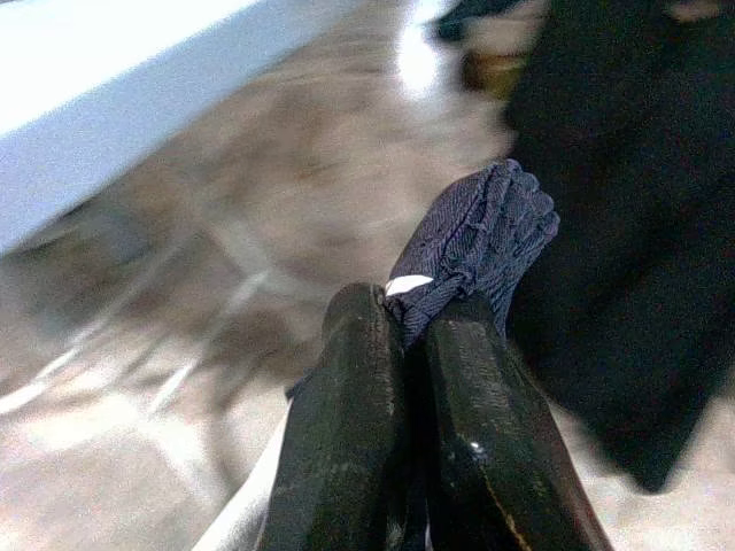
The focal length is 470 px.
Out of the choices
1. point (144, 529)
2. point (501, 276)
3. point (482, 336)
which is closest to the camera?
point (482, 336)

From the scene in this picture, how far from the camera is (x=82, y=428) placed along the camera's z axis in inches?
33.63

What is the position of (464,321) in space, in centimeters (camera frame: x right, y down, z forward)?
(1.4, 0.7, 7.3)

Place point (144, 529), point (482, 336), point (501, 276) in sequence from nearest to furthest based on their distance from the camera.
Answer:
point (482, 336), point (501, 276), point (144, 529)

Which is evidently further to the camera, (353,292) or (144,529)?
(144,529)

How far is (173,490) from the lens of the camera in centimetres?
79.4

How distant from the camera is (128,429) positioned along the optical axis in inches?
33.59

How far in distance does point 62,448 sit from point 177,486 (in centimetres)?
23.2

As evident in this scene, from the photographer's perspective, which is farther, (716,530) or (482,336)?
(716,530)

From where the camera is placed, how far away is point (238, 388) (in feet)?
2.956

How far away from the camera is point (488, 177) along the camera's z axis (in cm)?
9.8

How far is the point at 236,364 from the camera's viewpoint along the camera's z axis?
36.73 inches

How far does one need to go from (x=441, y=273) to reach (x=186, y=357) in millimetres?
957

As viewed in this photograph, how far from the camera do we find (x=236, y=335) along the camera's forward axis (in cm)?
97.7

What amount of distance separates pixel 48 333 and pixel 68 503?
0.365 m

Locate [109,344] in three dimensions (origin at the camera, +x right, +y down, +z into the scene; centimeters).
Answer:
(-53.9, 13.9, 96.0)

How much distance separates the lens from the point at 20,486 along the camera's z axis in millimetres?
806

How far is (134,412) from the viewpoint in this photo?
2.860 ft

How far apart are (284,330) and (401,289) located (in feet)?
3.045

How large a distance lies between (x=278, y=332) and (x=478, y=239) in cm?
92.7

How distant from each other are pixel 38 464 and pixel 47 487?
0.048 m

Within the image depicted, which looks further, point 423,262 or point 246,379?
point 246,379

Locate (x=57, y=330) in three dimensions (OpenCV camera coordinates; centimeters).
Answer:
(-66.3, 11.1, 98.4)
